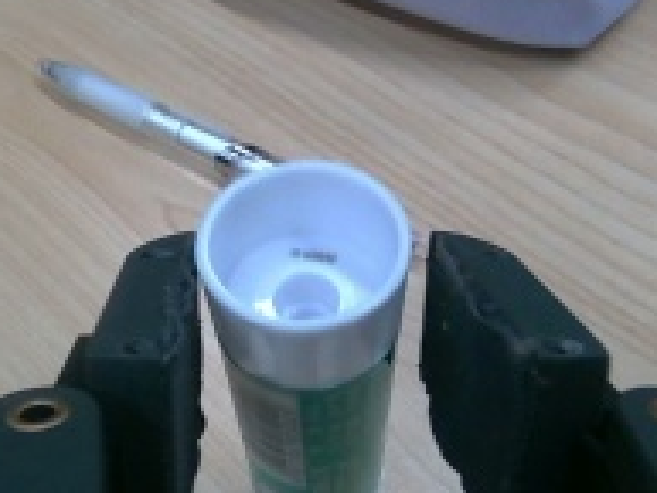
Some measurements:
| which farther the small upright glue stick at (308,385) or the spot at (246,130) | The spot at (246,130). |
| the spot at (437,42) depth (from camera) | 26.1cm. |
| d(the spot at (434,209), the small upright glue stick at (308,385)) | 13.5cm. |
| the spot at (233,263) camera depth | 9.3cm. |
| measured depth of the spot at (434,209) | 21.4cm. |
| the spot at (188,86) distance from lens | 24.9cm. |
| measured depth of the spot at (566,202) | 21.6cm. |
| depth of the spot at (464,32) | 26.4cm. |
